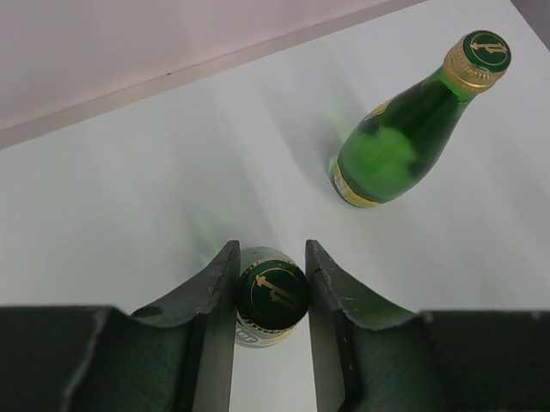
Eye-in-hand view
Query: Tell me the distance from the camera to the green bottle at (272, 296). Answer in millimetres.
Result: 117 millimetres
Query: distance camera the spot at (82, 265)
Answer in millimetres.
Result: 287 millimetres
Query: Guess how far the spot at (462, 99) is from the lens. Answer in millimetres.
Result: 179 millimetres
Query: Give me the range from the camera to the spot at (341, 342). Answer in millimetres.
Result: 72 millimetres
